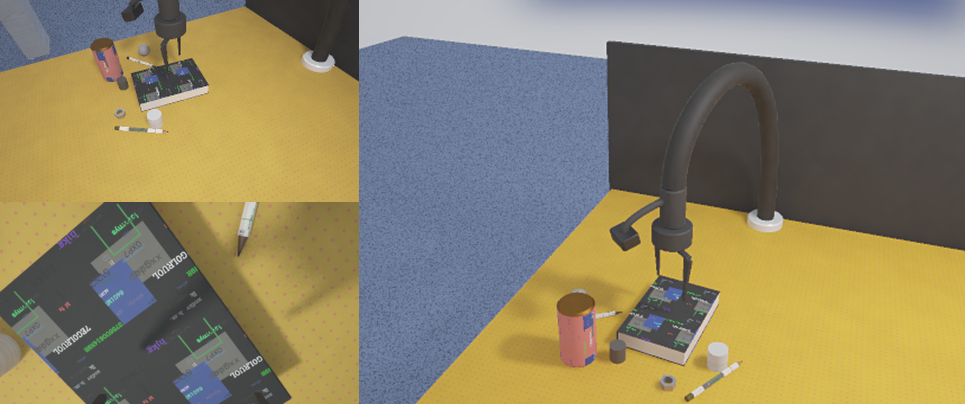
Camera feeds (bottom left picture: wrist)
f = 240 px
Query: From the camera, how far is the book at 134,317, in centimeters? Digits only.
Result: 17
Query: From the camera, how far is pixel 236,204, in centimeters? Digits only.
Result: 18
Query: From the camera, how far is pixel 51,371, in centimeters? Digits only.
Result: 22
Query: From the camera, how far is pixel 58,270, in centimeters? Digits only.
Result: 17
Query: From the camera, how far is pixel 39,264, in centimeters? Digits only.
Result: 16
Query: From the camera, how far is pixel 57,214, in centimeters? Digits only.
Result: 19
